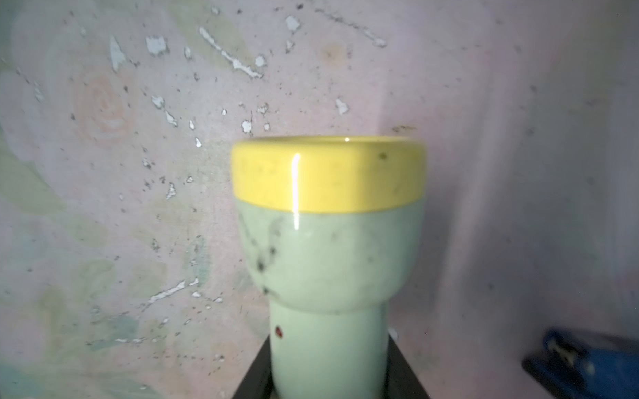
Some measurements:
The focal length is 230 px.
Prompt: Now find how far point [531, 116] is from point [360, 109].
a. 4.0 inches
b. 2.4 inches
Response: a

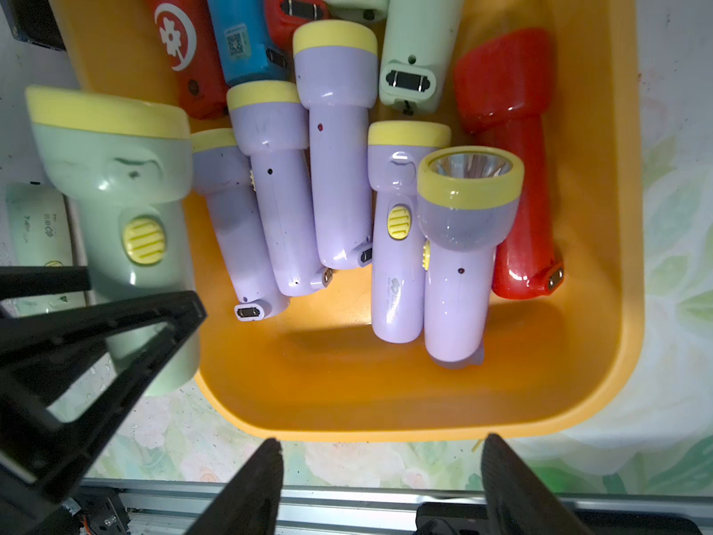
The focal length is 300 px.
Prompt: Now find how far point [72, 327] is from the tilted lilac flashlight at [466, 241].
a. 5.9 inches
b. 2.9 inches
Response: a

